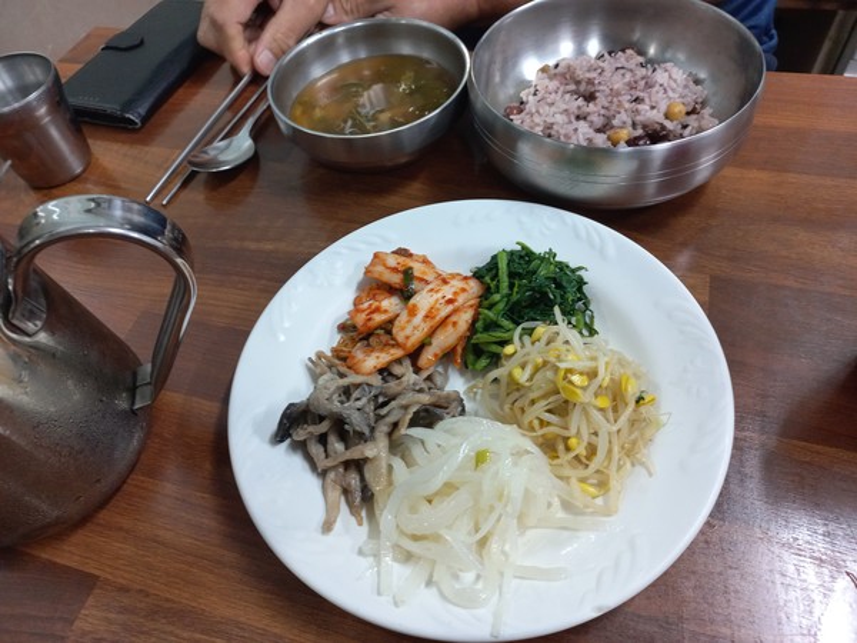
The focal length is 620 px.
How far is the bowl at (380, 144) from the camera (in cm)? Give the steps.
Edge pixels: (268, 90), (465, 90)
True size ≈ 14.3 cm
Apparent size = 465 - 268 = 197 px
Distance from the camera = focal length × true size / apparent size = 620 × 14.3 / 197 = 45.0 cm
